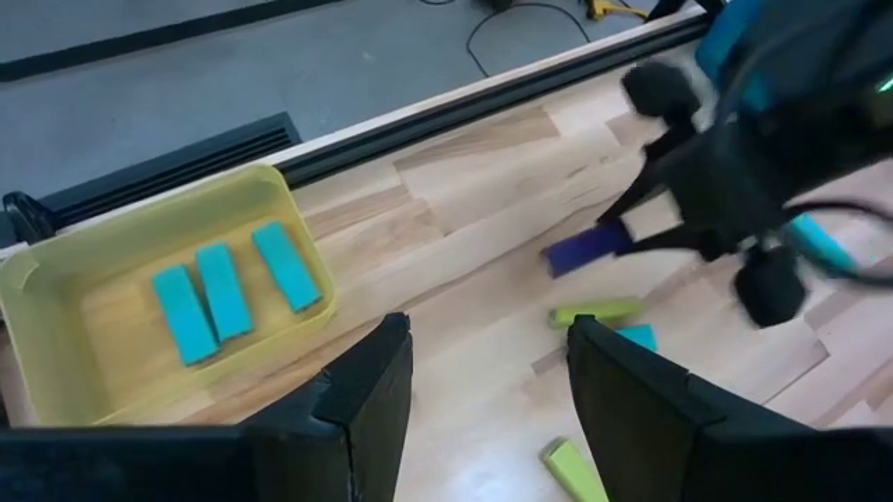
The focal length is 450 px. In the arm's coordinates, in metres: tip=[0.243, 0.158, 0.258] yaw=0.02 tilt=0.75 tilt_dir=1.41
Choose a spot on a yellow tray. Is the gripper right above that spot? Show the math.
Yellow tray: at (28, 307)
Spot straight below the gripper: (409, 406)
Error right in the picture ~ -0.257 m
Error up in the picture ~ 0.056 m
Picture right, in the arm's axes = (cos(yaw), sin(yaw)) = (cos(0.02), sin(0.02)) = (1.000, 0.020)
Picture up, in the arm's axes = (-sin(yaw), cos(yaw)) = (-0.020, 1.000)
Move = error right * picture right + error up * picture up = -0.257 * (1.000, 0.020) + 0.056 * (-0.020, 1.000) = (-0.258, 0.051) m
Goal = tip + move = (0.243, 0.158) + (-0.258, 0.051) = (-0.015, 0.209) m
Length of the move = sqrt((-0.258)**2 + 0.051**2) = 0.263 m
Lined up (within 0.02 m)? 0.263 >= 0.02, so no
